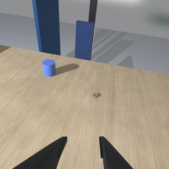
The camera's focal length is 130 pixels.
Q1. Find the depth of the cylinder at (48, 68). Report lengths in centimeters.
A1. 40.0 cm

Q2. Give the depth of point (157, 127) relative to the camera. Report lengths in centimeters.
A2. 29.2 cm

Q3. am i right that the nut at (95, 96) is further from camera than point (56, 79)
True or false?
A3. false

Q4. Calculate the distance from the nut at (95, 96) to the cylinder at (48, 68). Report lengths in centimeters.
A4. 16.7 cm

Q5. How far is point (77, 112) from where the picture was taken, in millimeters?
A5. 311 mm

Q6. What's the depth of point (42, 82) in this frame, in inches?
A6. 15.4 in

